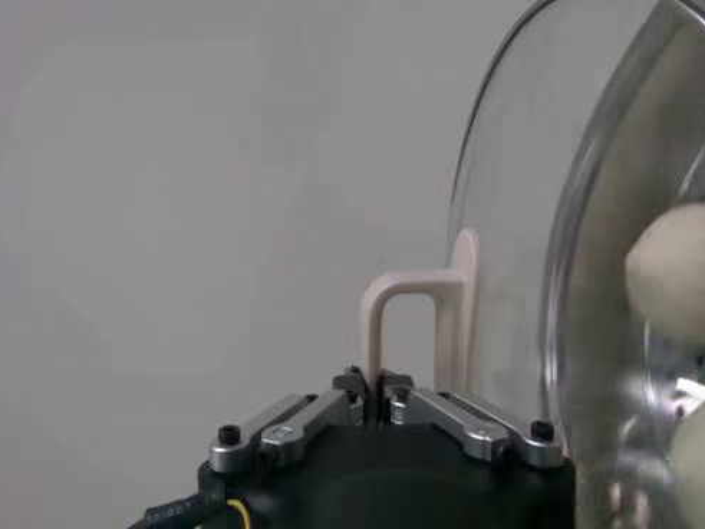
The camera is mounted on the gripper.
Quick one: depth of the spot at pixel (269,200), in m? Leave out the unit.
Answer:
0.530
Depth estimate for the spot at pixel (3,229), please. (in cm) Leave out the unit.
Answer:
55.1
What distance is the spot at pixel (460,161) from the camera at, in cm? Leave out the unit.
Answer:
52.9
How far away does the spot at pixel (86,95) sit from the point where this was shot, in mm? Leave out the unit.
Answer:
522
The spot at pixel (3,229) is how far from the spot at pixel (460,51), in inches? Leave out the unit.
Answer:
22.1
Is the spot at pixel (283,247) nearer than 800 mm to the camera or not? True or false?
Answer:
true
